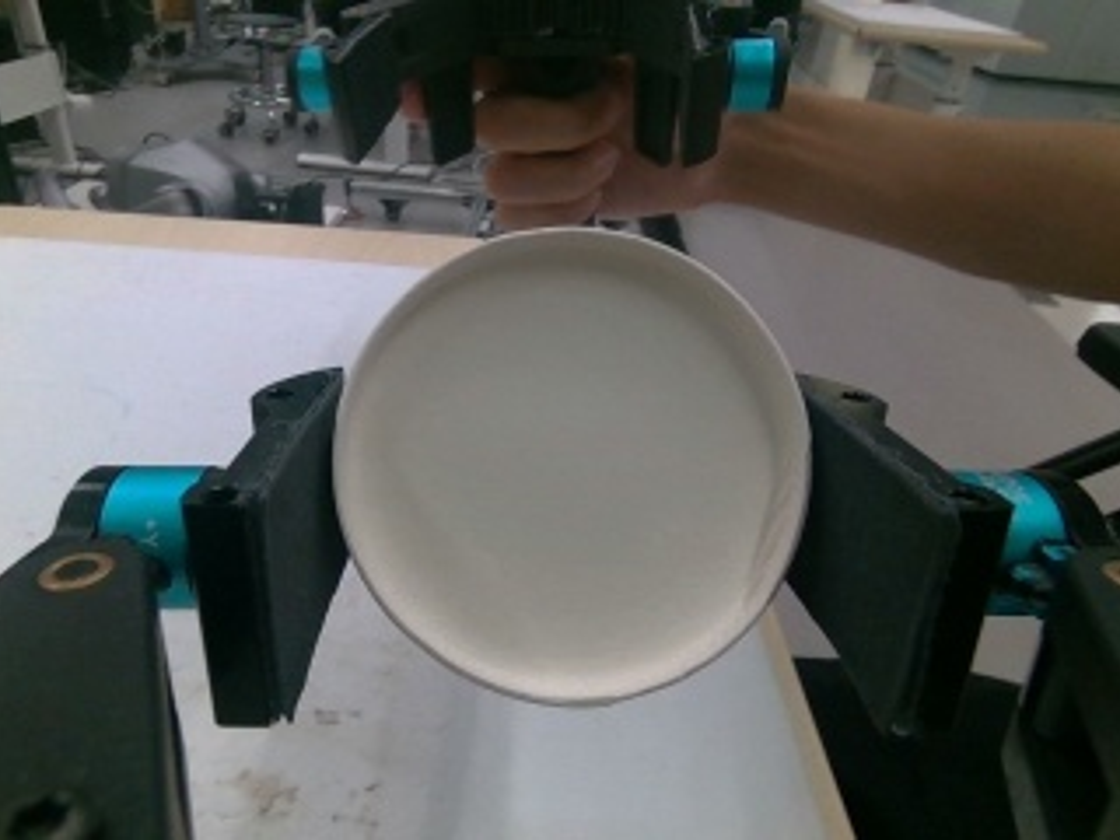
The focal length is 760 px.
**Question:** How wide is the white paper cup where the fingers would close on it?
**Answer:** About 52 millimeters.

**Question:** i need the depth for the white paper cup
**Answer:** 87 millimeters or so.

